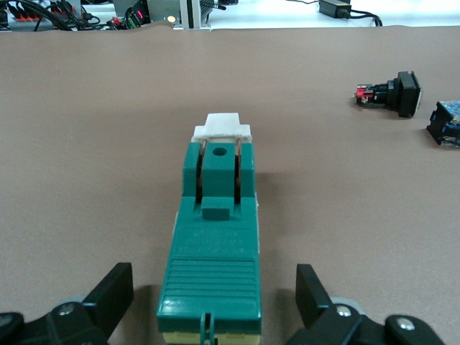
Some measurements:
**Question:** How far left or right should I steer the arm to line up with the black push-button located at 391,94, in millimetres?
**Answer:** Roughly 184 mm right for the black push-button located at 391,94.

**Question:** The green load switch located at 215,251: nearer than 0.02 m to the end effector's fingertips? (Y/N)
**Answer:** N.

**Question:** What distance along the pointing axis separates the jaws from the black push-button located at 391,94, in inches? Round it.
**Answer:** Roughly 6 in ahead of the tips.

